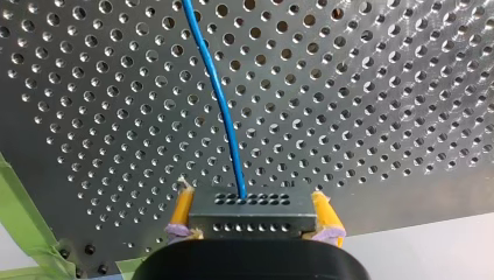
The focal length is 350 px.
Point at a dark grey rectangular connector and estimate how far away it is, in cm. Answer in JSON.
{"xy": [275, 215], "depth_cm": 11.3}
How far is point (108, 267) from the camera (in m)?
0.379
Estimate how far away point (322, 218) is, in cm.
11.8
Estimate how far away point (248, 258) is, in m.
0.078
